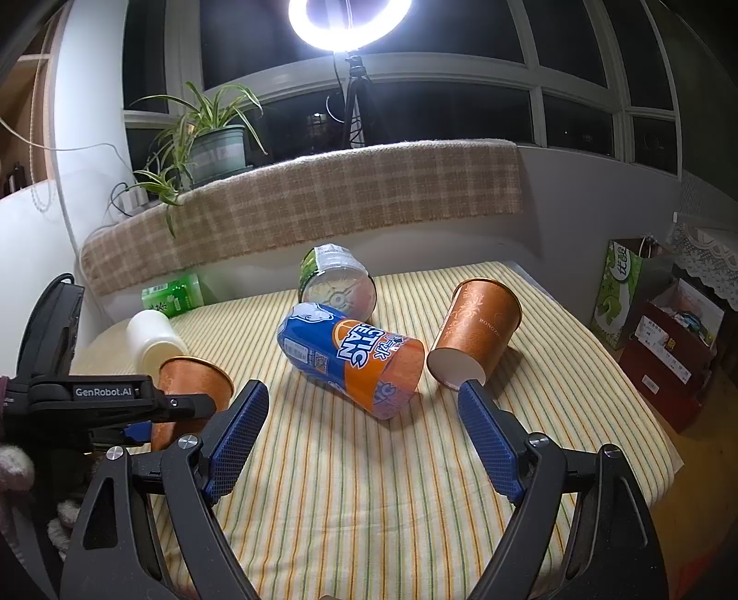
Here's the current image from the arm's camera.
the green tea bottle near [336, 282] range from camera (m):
0.284
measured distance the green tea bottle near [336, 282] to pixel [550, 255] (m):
0.464
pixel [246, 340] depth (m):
0.334
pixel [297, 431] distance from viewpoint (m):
0.210
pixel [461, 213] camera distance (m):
0.432
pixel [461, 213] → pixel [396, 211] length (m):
0.109
